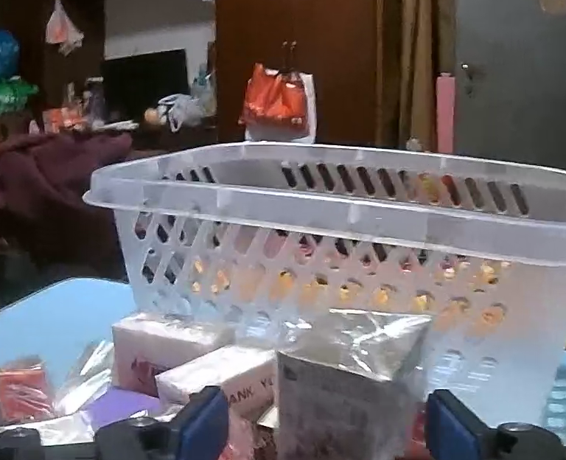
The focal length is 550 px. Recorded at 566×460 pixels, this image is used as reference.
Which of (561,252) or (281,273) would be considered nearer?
(561,252)

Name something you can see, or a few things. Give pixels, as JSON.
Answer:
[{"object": "clear-wrapped packet", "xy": [342, 404]}]

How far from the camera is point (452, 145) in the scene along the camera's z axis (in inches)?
102.70

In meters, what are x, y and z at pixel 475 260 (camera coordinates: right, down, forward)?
(0.079, 0.012, 0.215)

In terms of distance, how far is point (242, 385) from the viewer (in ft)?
0.666

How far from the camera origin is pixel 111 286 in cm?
50.0

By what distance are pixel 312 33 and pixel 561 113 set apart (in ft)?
4.090

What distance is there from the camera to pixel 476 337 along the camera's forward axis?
22.8 centimetres

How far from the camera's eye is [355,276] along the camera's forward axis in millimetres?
244

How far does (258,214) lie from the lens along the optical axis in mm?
243

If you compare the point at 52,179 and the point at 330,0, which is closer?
the point at 52,179

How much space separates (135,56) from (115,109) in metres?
0.336

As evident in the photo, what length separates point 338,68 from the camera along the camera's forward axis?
7.815 ft

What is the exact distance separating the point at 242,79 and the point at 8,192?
1697 mm

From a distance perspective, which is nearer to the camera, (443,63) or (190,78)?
(443,63)

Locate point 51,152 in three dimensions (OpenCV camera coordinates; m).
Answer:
(-0.487, -0.167, 1.081)

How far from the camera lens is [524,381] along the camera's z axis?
0.229 meters

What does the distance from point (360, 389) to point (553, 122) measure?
104.58 inches
